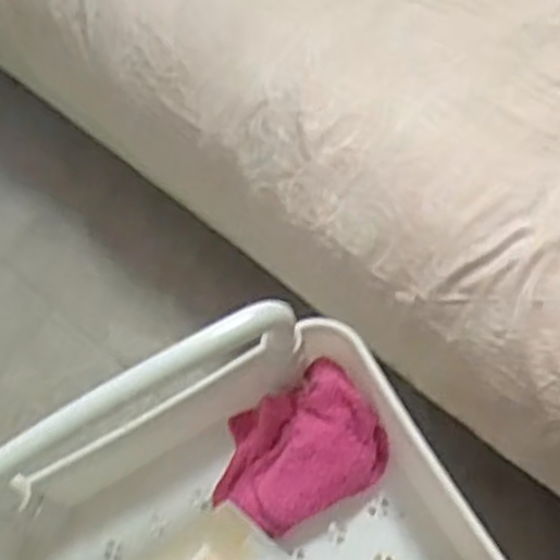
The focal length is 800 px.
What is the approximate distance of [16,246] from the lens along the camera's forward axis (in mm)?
1351

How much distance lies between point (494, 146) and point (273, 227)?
26.8 cm

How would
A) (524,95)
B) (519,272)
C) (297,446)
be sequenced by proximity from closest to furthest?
1. (297,446)
2. (519,272)
3. (524,95)

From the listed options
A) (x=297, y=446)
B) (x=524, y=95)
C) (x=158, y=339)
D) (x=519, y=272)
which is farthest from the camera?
(x=158, y=339)

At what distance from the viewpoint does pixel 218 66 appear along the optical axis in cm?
96.7

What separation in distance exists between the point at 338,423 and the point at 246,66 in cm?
54.8

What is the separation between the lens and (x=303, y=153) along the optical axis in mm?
918

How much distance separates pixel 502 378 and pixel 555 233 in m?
0.159

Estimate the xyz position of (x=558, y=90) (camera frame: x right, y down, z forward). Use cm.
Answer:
(30.8, -20.6, 92.3)

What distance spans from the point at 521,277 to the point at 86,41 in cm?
60.8

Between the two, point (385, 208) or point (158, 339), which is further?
point (158, 339)

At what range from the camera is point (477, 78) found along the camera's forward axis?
0.927 m

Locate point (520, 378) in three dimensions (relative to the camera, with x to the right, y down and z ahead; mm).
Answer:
(252, 104, 836)

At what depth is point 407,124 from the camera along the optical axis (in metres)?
0.901

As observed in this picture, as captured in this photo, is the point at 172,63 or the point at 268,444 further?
the point at 172,63

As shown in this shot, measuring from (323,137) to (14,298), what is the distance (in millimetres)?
660

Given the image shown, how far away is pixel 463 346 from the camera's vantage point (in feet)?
2.868

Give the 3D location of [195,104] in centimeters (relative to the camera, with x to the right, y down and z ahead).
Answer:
(-10.0, -20.3, 97.1)

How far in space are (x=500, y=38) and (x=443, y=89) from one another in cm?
10.7

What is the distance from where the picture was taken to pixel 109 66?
103.5 cm

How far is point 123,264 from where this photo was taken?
1.304m

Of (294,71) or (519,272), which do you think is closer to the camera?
(519,272)

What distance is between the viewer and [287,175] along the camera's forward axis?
3.051 feet
